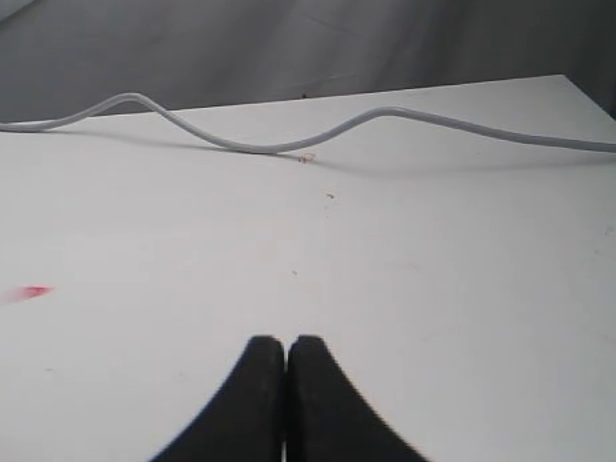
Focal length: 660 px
<question>how far away is point (14, 285) from point (527, 421)
Use cm.</question>
<answer>33 centimeters</answer>
<question>How far does point (120, 428) lie from the point of view of this shot? Use cm.</question>
<answer>33 centimeters</answer>
<question>How far away does point (14, 285) sit from the point where this was shot? Use cm.</question>
<answer>44 centimeters</answer>
